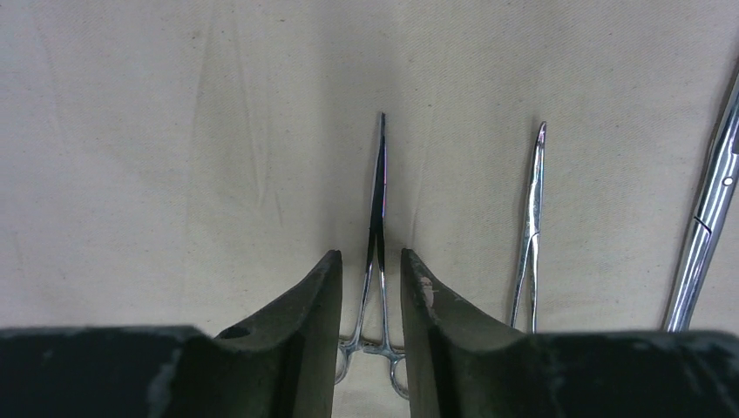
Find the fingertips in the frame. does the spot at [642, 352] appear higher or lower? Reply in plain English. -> The spot at [642, 352] is lower in the frame.
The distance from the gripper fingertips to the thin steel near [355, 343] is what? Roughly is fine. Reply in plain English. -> roughly 2 in
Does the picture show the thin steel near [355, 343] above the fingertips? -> no
